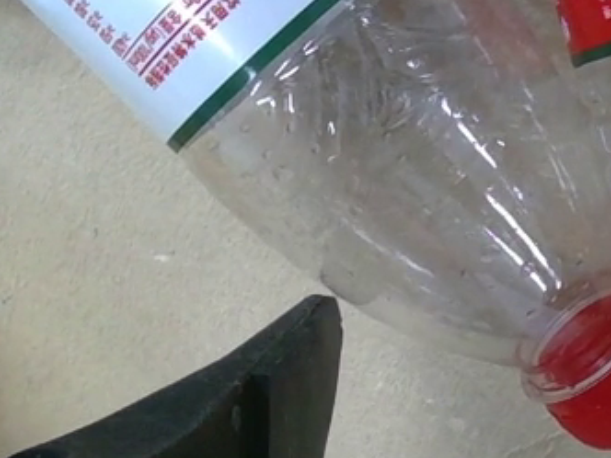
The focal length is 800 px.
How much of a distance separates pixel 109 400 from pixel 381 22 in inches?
5.23

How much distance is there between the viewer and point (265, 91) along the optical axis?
0.122 metres

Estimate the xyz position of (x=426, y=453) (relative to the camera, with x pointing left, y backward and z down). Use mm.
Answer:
(-30, -195, 55)

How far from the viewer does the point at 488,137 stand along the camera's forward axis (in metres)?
0.126

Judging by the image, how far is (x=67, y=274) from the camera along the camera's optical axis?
8.23 inches

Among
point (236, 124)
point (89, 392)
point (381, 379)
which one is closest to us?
point (236, 124)

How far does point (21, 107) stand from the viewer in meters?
0.203

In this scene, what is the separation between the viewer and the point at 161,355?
0.207m

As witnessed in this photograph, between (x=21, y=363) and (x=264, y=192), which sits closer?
(x=264, y=192)

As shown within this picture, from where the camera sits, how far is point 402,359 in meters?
0.191

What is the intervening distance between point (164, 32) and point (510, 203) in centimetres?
5.8

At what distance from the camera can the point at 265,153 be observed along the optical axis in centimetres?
12.7

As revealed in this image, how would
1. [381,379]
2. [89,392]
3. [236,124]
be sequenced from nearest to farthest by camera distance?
[236,124], [381,379], [89,392]

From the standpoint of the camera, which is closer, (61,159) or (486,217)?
(486,217)

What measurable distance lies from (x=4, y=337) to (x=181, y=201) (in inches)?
2.32

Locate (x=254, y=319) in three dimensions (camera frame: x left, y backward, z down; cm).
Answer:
(1.1, -19.9, 2.2)

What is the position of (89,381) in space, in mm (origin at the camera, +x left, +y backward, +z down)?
(52, -214, 38)

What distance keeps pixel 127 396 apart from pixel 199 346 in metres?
0.024

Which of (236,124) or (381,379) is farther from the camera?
(381,379)

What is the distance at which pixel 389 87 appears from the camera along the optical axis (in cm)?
12.3

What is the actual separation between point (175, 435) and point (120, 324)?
4.87 inches

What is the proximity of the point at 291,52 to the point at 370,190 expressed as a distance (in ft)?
0.080

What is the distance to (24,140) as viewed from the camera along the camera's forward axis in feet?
0.670
